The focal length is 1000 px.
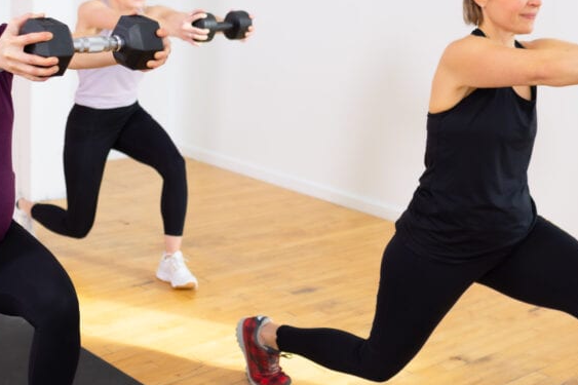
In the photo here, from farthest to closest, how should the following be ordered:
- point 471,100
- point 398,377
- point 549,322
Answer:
point 549,322
point 398,377
point 471,100

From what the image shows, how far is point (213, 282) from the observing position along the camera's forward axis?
11.9ft

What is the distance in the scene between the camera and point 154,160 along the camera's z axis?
11.5 feet

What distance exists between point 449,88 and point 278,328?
0.85 meters

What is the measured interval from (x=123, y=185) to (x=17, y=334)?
6.75 ft

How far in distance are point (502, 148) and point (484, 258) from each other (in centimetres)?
24

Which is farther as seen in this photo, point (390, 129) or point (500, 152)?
point (390, 129)

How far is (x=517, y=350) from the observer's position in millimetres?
3155

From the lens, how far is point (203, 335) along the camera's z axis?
10.3ft

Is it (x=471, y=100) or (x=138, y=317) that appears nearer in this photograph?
(x=471, y=100)

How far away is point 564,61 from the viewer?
6.15 feet

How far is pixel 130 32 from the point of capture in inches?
69.5

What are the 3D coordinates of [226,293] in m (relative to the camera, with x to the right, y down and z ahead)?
(-0.22, 0.35, 3.52)

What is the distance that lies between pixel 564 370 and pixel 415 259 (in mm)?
1074

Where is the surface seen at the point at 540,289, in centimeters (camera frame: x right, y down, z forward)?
(54, 21, 216)

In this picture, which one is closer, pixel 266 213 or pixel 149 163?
pixel 149 163

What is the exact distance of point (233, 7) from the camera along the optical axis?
531 cm

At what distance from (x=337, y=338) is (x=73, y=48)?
3.54 feet

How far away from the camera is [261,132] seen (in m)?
5.28

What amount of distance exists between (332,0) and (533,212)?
108 inches

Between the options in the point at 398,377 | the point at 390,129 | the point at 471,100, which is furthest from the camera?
the point at 390,129

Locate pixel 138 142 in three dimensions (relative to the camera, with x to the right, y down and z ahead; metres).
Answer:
(-0.52, -0.17, 3.47)

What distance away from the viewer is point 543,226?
222 centimetres
